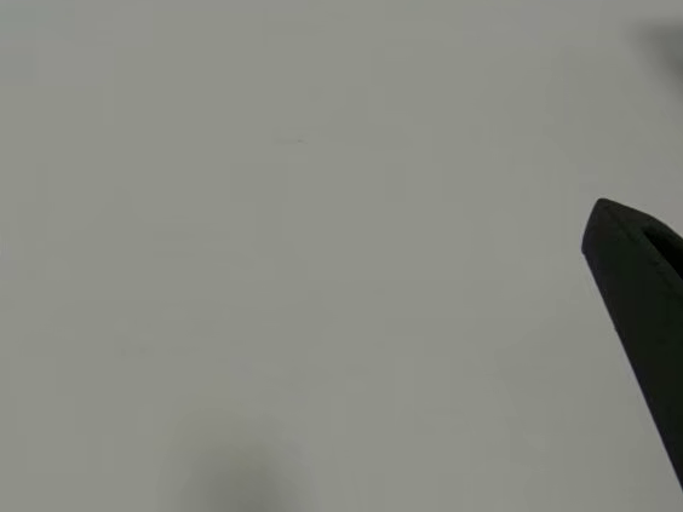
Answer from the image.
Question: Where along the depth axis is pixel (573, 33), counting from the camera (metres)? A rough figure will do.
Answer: 0.46 metres

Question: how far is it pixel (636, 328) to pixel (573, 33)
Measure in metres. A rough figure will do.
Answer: 0.39 metres

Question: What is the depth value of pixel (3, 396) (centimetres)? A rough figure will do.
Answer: 22 centimetres

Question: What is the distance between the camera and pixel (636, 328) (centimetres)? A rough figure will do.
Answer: 11 centimetres

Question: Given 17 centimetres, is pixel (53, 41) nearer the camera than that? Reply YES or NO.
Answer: NO

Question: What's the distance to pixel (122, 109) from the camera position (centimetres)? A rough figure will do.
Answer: 34 centimetres

